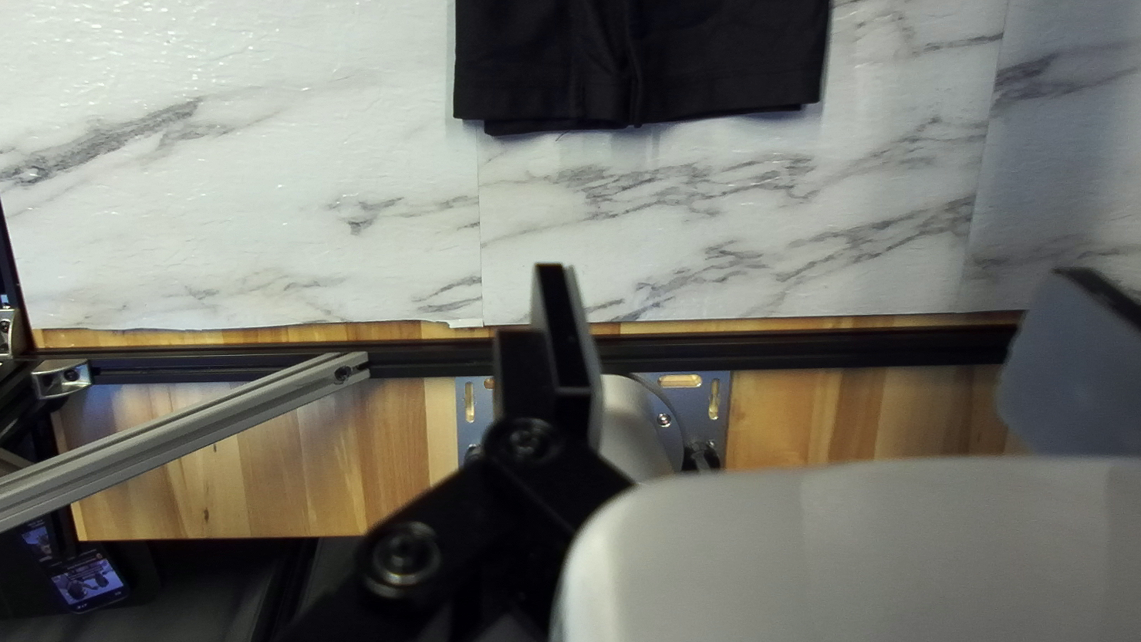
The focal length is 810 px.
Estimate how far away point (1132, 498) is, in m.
0.08
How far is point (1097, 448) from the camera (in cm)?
12.7
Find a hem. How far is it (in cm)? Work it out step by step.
Location: (649, 108)
Edge pixels: (453, 103), (820, 95)
Size in the image = sqrt((820 - 453)^2 + (103 - 95)^2) = 367 px
True size: about 21.2 cm
Distance from the camera = focal length * true size / size in the image = 810 * 21.2 / 367 = 46.8 cm
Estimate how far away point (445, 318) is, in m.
0.54
